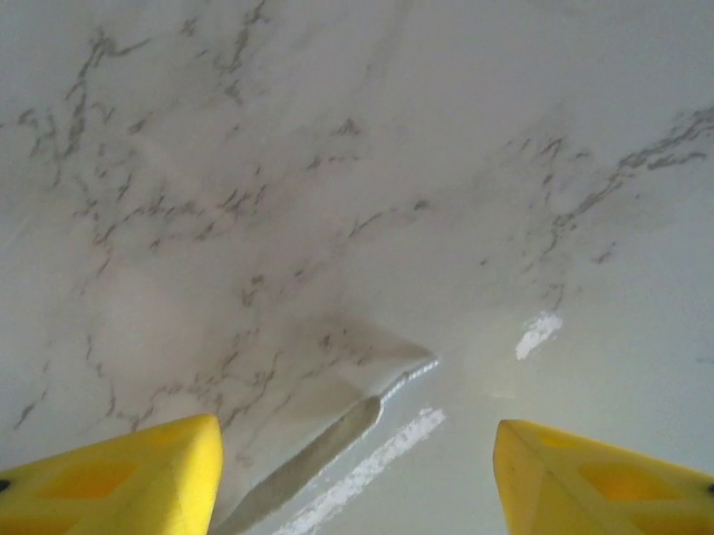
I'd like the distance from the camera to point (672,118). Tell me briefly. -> Looking through the camera, point (672,118) is about 0.096 metres away.
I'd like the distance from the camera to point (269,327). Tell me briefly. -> Looking through the camera, point (269,327) is about 0.107 metres away.
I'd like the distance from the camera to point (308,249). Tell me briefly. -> Looking through the camera, point (308,249) is about 0.103 metres away.
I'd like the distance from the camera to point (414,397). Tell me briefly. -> Looking through the camera, point (414,397) is about 0.111 metres away.
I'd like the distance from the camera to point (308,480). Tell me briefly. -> Looking through the camera, point (308,480) is about 0.115 metres away.
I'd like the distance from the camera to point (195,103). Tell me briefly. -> Looking through the camera, point (195,103) is about 0.096 metres away.
